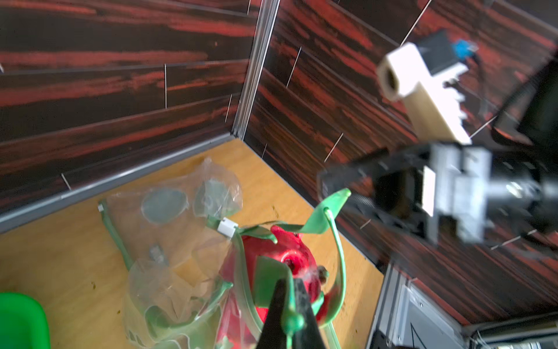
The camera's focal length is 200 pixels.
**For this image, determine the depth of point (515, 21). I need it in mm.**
323 millimetres

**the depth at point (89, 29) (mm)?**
303 millimetres

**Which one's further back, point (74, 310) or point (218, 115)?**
Point (218, 115)

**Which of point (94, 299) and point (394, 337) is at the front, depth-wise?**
Point (94, 299)

